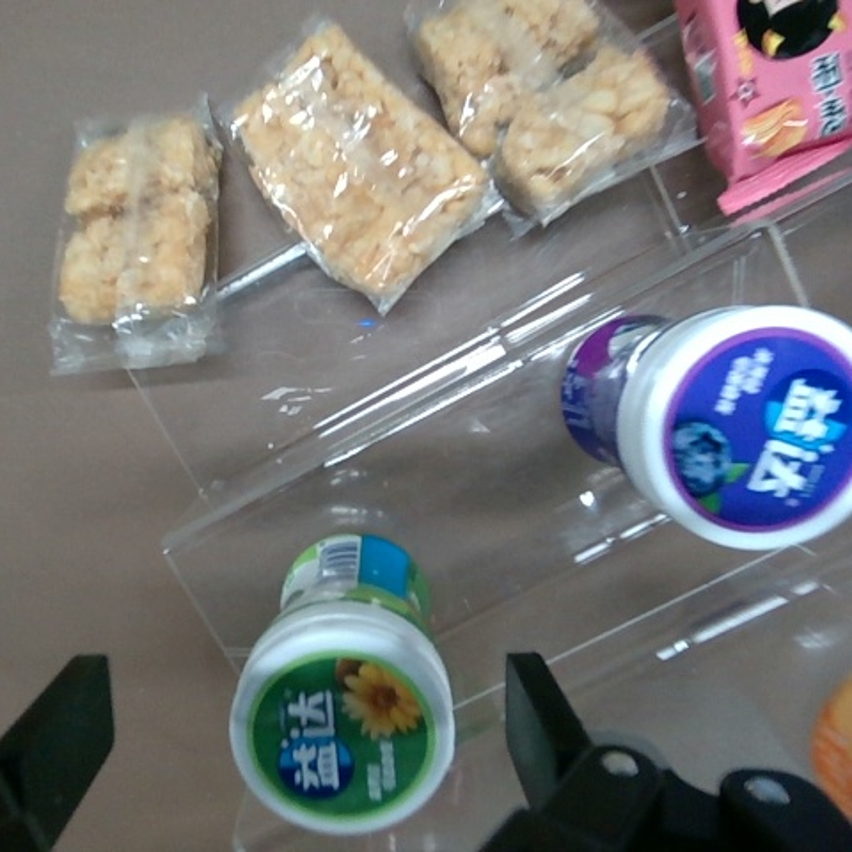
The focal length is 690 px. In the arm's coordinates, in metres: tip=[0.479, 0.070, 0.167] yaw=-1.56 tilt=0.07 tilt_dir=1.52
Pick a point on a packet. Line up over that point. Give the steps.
Packet: at (781, 78)
Spot straight below the gripper: (319, 644)
Gap right in the image ≈ 0.154 m
Gap up in the image ≈ 0.159 m
Image right, in the arm's axes = (cos(yaw), sin(yaw)) = (cos(-1.56), sin(-1.56)) = (0.011, -1.000)
Image up, in the arm's axes = (-sin(yaw), cos(yaw)) = (1.000, 0.011)
Move = gap right × image right + gap up × image up = 0.154 × (0.011, -1.000) + 0.159 × (1.000, 0.011) = (0.161, -0.152) m
Target = tip + move = (0.479, 0.070) + (0.161, -0.152) = (0.640, -0.082) m
Distance to move = √(0.161² + (-0.152)²) = 0.221 m
Lined up before moving (within 0.02 m)? 0.221 ≥ 0.02, so no
